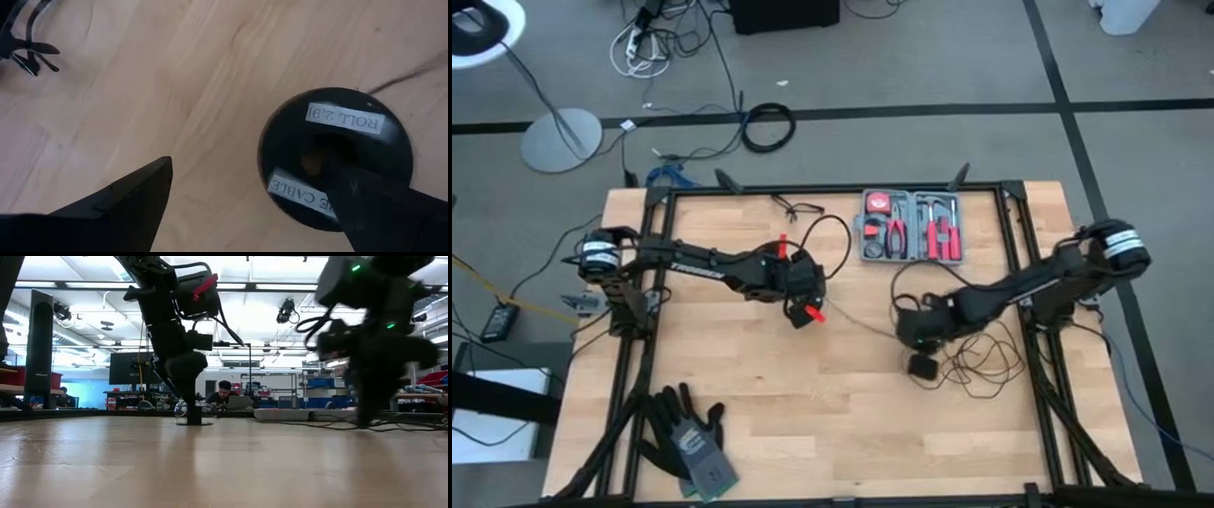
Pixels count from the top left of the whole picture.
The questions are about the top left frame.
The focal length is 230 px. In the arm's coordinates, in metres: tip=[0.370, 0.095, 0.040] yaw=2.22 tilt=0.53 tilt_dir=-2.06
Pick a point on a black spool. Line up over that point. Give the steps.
Black spool: pixel (283, 145)
Spot straight below the gripper: (255, 165)
Gap right in the image ≈ 0.018 m
Gap up in the image ≈ 0.012 m
Image right, in the arm's axes = (cos(yaw), sin(yaw)) = (cos(2.22), sin(2.22)) = (-0.605, 0.797)
Image up, in the arm's axes = (-sin(yaw), cos(yaw)) = (-0.797, -0.605)
Move = gap right × image right + gap up × image up = 0.018 × (-0.605, 0.797) + 0.012 × (-0.797, -0.605) = (-0.020, 0.007) m
Target = tip + move = (0.370, 0.095) + (-0.020, 0.007) = (0.350, 0.102) m
Distance to move = √((-0.020)² + 0.007²) = 0.021 m
Already lined up (within 0.02 m)? 0.021 ≥ 0.02, so no
